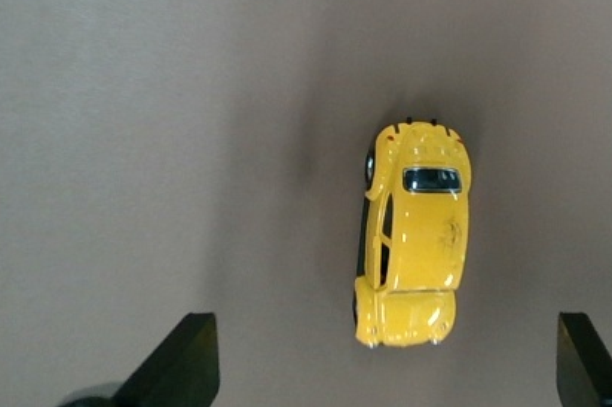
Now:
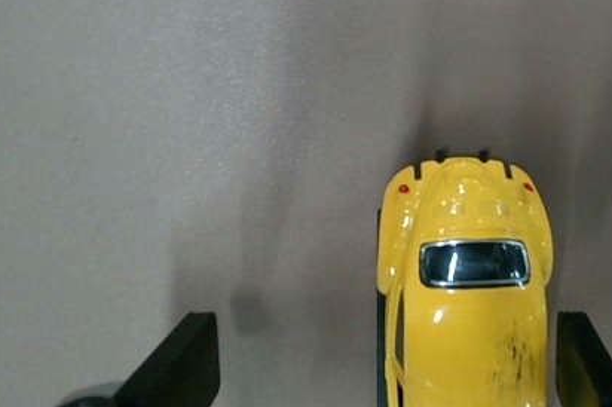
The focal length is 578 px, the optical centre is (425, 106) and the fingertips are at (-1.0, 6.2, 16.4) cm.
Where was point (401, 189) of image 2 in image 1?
[388, 138]
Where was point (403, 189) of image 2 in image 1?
[389, 138]
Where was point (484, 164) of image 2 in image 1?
[434, 126]
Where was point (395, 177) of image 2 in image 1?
[383, 130]
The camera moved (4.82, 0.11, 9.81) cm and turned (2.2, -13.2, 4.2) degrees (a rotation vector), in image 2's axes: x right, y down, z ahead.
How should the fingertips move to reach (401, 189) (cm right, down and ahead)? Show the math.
In image 1: (388, 138)
Lens distortion: small
With the camera's turn undone = (388, 138) rotated by (-2.2, 13.2, -4.2) degrees = (525, 159)
Disparity in x = 525 - 401 = 124 px
Pixels from centre = 525 - 425 = 100 px
Depth = (focal length * move right - pixels from centre * move ahead) / disparity = (578 * 4.82 - 100 * 9.81) / 124 = (2785.96 - 981) / 124 = 1804.96 / 124 = 14.6 cm
Right of the camera = (x - centre x) * depth / focal length = (401 - 425) * 14.6 / 578 = -0.6 cm
Down from the camera = (y - centre y) * depth / focal length = (189 - 106) * 14.6 / 578 = 2.1 cm
From the fingertips = (right, down, depth) - fingertips = (-0.6, 2.1, 14.6) - (-1.0, 6.2, 16.4) = (0.4, -4.1, -1.8) cm
Would the fingertips close on that exact spot? no
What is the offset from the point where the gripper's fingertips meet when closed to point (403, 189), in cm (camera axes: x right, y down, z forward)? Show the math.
In image 1: (389, 138)
Lens distortion: small
With the camera's turn undone = (389, 138) rotated by (-2.2, 13.2, -4.2) degrees = (526, 159)
Disparity in x = 526 - 403 = 123 px
Pixels from centre = 526 - 425 = 101 px
Depth = (focal length * move right - pixels from centre * move ahead) / disparity = (578 * 4.82 - 101 * 9.81) / 123 = (2785.96 - 990.81) / 123 = 1795.15 / 123 = 14.6 cm
Right of the camera = (x - centre x) * depth / focal length = (403 - 425) * 14.6 / 578 = -0.6 cm
Down from the camera = (y - centre y) * depth / focal length = (189 - 106) * 14.6 / 578 = 2.1 cm
From the fingertips = (right, down, depth) - fingertips = (-0.6, 2.1, 14.6) - (-1.0, 6.2, 16.4) = (0.4, -4.1, -1.8) cm
Would the fingertips close on that exact spot? no
